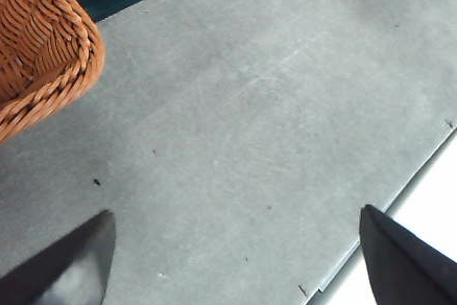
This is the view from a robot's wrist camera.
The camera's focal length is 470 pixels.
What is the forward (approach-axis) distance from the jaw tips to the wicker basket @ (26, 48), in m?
Roughly 0.191 meters.
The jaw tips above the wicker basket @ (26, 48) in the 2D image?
No.
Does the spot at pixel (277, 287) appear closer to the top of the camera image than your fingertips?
No.
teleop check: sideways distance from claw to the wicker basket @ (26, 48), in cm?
It comes to 13.6 centimeters to the left.
